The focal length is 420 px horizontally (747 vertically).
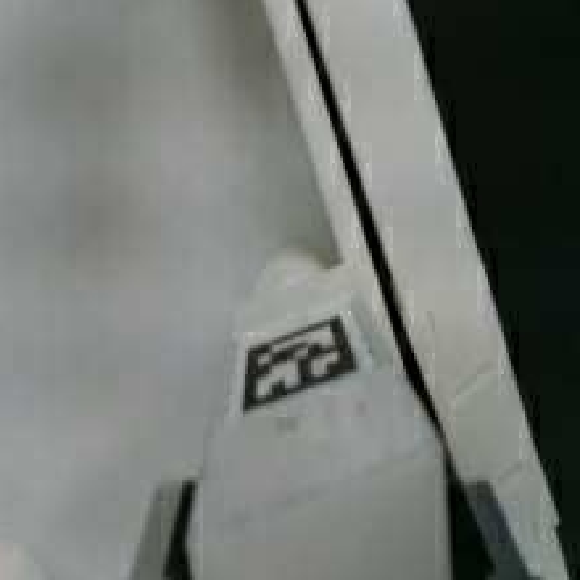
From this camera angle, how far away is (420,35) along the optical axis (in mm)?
126

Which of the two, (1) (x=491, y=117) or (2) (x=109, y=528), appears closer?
(1) (x=491, y=117)

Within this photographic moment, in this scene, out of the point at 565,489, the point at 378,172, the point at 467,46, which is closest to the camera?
the point at 378,172

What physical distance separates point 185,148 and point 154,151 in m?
0.010

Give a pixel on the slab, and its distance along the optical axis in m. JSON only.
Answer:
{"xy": [125, 206], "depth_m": 0.139}

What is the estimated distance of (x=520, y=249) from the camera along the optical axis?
0.135 metres

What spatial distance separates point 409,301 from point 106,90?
10.0cm

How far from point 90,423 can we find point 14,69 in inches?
2.80

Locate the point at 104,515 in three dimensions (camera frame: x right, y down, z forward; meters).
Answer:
(-0.069, 0.047, 0.156)

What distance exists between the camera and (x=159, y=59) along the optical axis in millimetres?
131

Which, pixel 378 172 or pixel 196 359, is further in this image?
pixel 196 359

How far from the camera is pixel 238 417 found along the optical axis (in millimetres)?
71

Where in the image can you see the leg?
[309, 391]

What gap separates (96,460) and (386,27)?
0.130 metres

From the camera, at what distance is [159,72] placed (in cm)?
13.1

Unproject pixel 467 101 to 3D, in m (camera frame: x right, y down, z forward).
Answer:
(0.055, -0.033, 0.129)

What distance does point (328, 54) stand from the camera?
0.317 feet

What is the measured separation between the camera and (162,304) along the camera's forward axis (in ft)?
0.471

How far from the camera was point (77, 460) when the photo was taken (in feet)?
0.503
